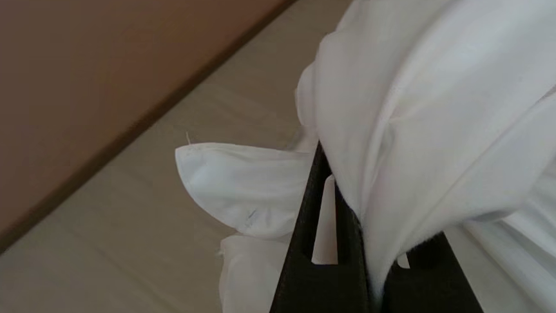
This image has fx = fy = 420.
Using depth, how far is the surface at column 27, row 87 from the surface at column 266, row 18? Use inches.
Approx. 31.2in

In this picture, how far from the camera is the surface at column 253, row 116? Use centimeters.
Approx. 123.2cm

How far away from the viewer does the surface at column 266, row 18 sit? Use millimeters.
Approx. 1457mm

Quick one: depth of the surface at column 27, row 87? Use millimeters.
Approx. 920mm

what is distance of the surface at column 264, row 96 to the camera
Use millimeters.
Approx. 1277mm

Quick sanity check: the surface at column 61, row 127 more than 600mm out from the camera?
Yes

